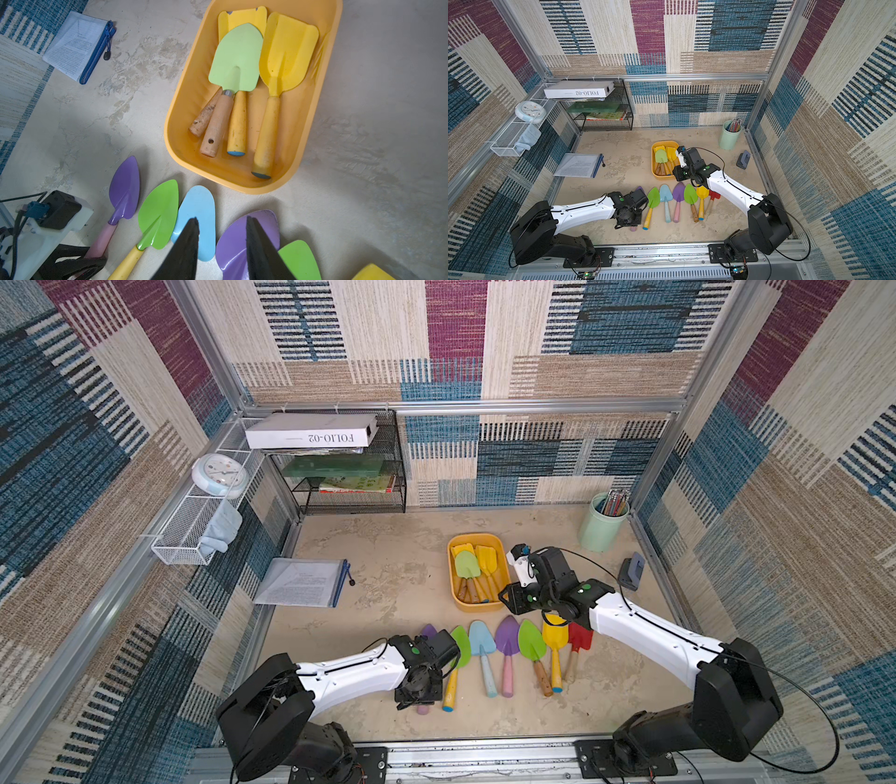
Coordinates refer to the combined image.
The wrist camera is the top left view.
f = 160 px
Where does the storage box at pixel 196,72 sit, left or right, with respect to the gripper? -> From what I can see, left.
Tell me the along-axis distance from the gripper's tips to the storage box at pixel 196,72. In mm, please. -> 182 mm along the approach axis.
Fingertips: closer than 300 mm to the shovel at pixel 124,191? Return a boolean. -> true
